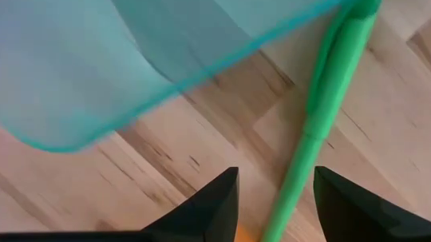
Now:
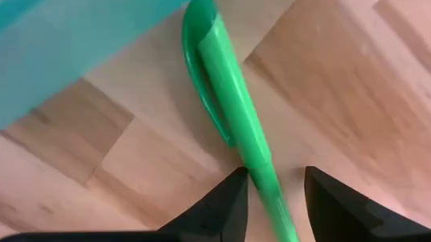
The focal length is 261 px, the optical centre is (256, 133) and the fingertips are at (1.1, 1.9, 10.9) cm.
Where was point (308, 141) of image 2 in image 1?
out of view
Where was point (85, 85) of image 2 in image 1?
[260, 55]
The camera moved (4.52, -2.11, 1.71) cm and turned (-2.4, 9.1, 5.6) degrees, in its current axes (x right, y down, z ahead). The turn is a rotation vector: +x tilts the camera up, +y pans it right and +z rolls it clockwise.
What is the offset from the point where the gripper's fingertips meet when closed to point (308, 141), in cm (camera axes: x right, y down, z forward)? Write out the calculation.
Match in image 1: out of view, so can't triangulate
Depth ≈ 10.9 cm
Right of the camera = (x − centre x) × depth ÷ focal length = (308 − 256) × 10.9 ÷ 261 = 2.2 cm
Down from the camera = (y − centre y) × depth ÷ focal length = (141 − 133) × 10.9 ÷ 261 = 0.3 cm
Offset = (right, down, depth) − fingertips = (2.2, 0.3, 10.9) − (1.1, 1.9, 10.9) = (1.1, -1.6, 0.0) cm
Would the fingertips close on that exact spot? maybe
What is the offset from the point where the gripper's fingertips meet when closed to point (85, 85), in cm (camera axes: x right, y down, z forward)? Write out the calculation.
Match in image 1: (260, 55)
Lens distortion: small
With the camera's turn undone = (260, 55) rotated by (2.4, -9.1, -5.6) degrees = (210, 44)
Shift in x = 210 − 85 = 125 px
Pixels from centre = 210 − 256 = -46 px
Depth = (focal length × move right − pixels from centre × move ahead) ÷ shift = (261 × 4.52 − (-46) × 1.71) ÷ 125 = (1179.72 − (-78.66)) ÷ 125 = 1258.38 ÷ 125 = 10.1 cm
Right of the camera = (x − centre x) × depth ÷ focal length = (85 − 256) × 10.1 ÷ 261 = -6.6 cm
Down from the camera = (y − centre y) × depth ÷ focal length = (85 − 133) × 10.1 ÷ 261 = -1.9 cm
Offset = (right, down, depth) − fingertips = (-6.6, -1.9, 10.1) − (1.1, 1.9, 10.9) = (-7.7, -3.8, -0.8) cm
Would the fingertips close on that exact spot? no
